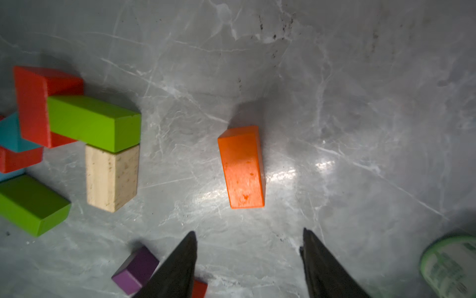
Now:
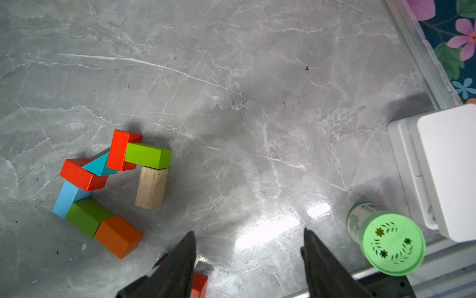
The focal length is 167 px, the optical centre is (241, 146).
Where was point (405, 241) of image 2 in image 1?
out of view
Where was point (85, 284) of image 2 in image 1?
[54, 269]
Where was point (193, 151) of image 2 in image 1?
[179, 120]
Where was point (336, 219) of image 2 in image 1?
[406, 248]
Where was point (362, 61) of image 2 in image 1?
out of view
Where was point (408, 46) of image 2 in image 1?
out of view
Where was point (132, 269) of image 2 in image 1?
[107, 263]
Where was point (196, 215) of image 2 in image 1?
[189, 217]
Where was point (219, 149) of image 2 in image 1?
[227, 122]
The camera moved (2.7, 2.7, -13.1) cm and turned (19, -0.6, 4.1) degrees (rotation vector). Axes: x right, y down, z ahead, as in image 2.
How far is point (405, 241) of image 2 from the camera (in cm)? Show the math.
Match in image 1: out of view, so can't triangulate
Depth: about 19.5 cm
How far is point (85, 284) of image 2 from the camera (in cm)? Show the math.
Match in image 1: (54, 269)
Lens distortion: small, but non-square pixels can throw off triangulation
Depth: about 31.5 cm
